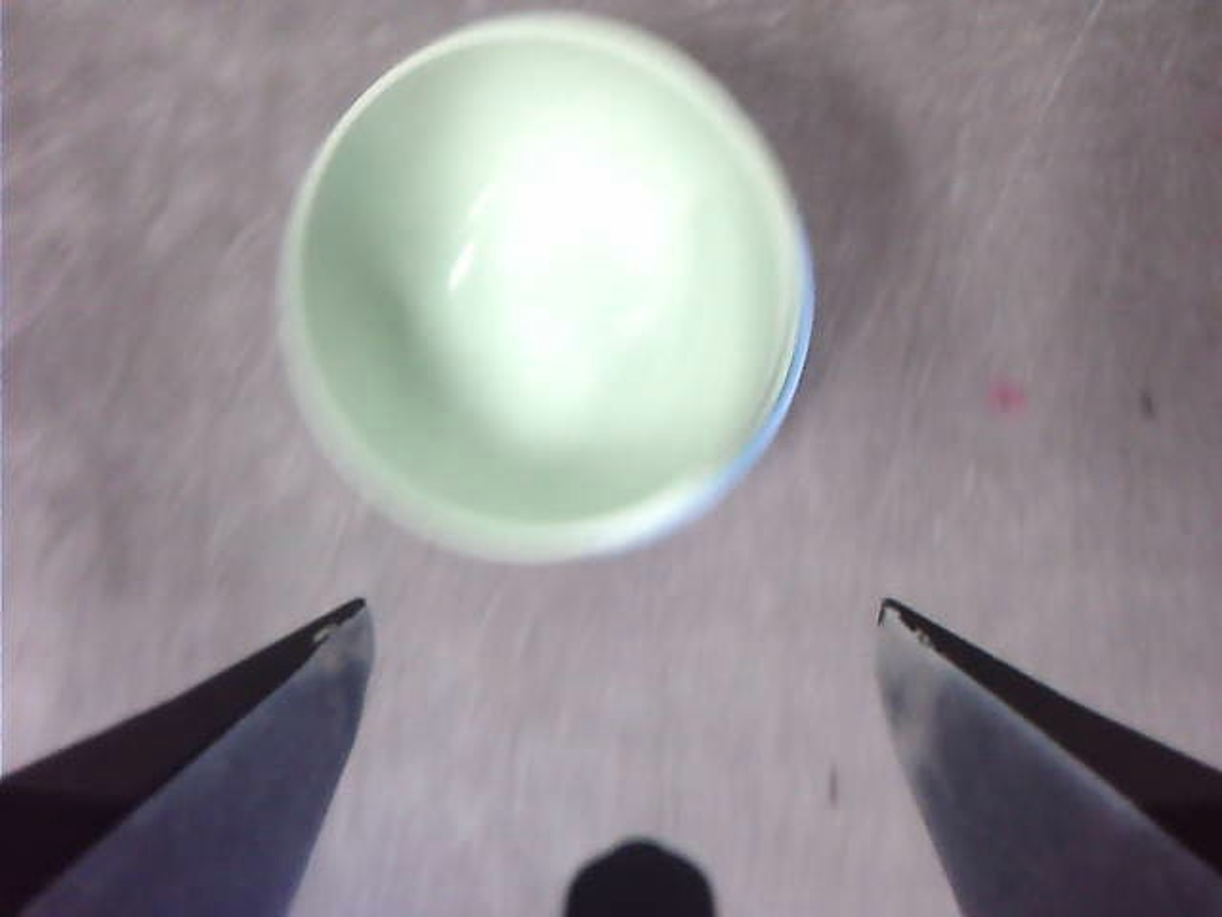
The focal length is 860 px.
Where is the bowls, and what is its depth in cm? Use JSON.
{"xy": [545, 285], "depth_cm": 30.3}
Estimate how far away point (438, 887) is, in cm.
30.3
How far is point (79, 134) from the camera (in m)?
0.395
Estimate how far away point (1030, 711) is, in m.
0.096
